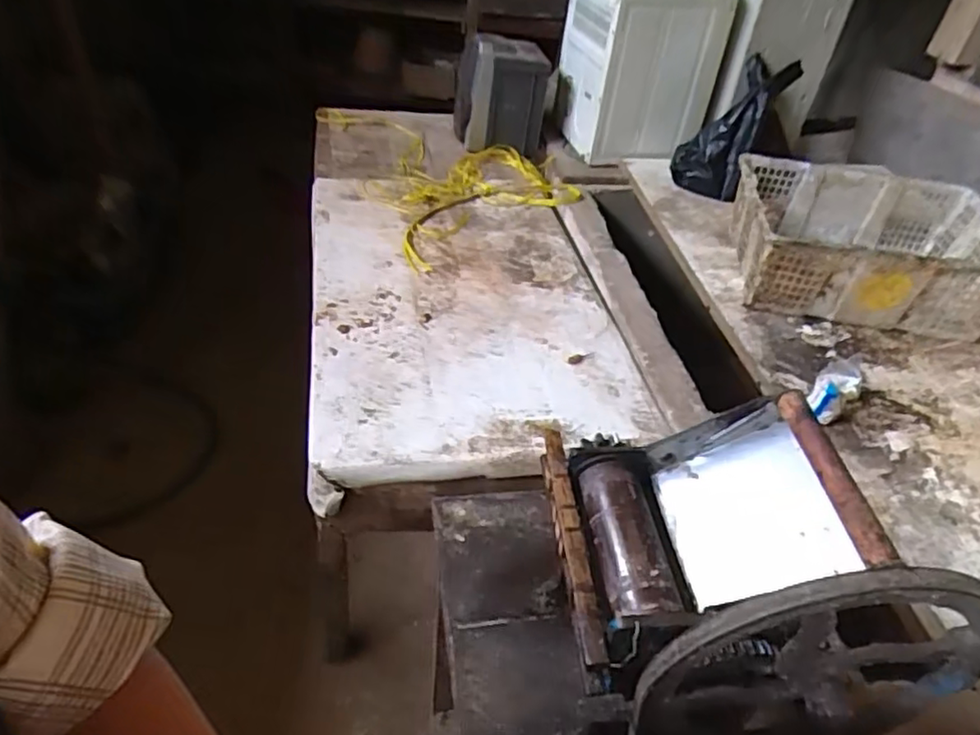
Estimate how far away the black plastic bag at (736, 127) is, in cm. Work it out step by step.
Opposite edges: (800, 60), (694, 192)
Actual size ≈ 39.8 cm
Size in pixels = √((800 − 694)² + (192 − 60)²) = 169 px
Focal length ≈ 640 px
Distance = focal length × actual size ÷ size in pixels = 640 × 39.8 ÷ 169 = 150.7 cm
